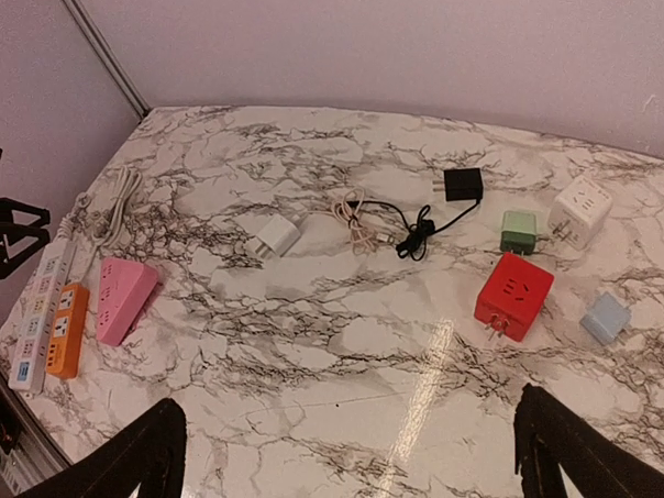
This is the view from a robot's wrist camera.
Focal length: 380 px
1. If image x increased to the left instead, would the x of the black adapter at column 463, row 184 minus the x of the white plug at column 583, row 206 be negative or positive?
positive
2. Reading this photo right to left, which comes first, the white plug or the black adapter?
the white plug
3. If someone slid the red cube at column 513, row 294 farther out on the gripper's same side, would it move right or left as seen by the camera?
right
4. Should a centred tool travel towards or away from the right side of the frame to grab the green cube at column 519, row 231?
towards
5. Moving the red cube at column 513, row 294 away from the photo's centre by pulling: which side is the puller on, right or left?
right
